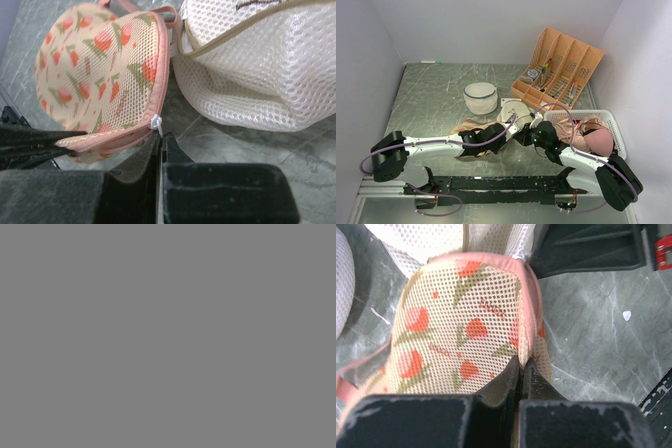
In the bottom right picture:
1. Is my end effector aligned on the laundry bag at pixel (462, 331) inside 2 cm?
1: No 2: Yes
1
2. How much does the wrist need to advance for the fingertips to be even with the laundry bag at pixel (462, 331)?
1: 6.6 cm 2: 4.4 cm 3: 2.9 cm
3
